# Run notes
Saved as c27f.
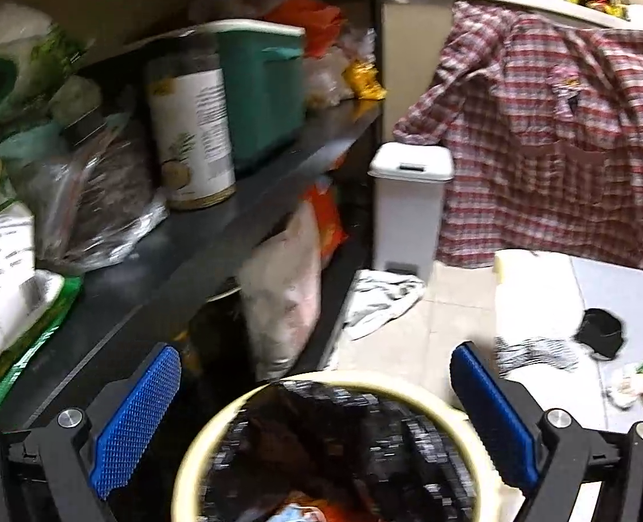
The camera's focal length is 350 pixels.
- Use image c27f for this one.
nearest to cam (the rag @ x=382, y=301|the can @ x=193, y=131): The can
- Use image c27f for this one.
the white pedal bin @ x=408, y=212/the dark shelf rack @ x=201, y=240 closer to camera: The dark shelf rack
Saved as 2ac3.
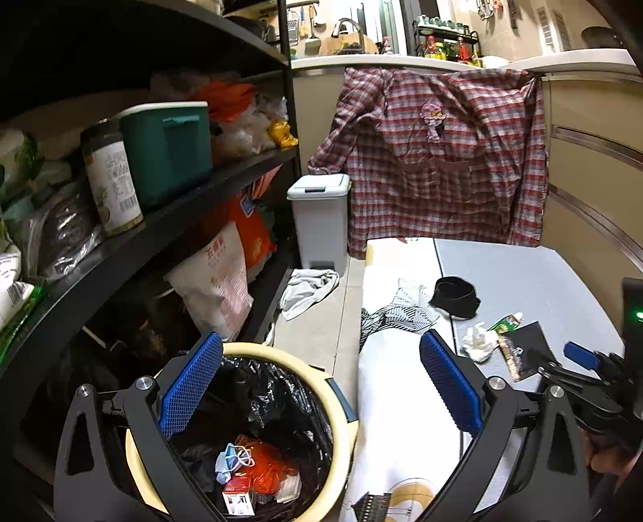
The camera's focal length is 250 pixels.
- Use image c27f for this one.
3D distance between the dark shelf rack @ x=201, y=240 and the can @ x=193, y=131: 9.0 centimetres
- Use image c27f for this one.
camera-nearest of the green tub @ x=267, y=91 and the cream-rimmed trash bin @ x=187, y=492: The cream-rimmed trash bin
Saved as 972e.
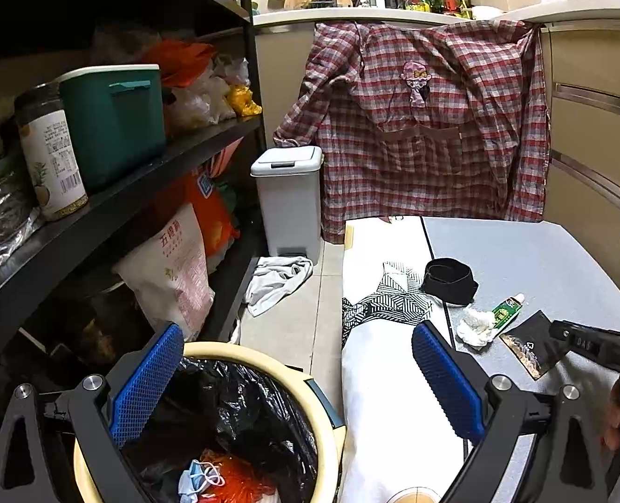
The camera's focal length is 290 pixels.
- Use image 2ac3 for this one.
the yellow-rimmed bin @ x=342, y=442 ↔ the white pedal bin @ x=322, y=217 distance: 68.5 centimetres
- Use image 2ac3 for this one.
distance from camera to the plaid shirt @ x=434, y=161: 78.7 centimetres
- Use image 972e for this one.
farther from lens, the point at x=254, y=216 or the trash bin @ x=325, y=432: The point at x=254, y=216
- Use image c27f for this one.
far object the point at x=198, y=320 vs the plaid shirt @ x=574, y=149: The plaid shirt @ x=574, y=149
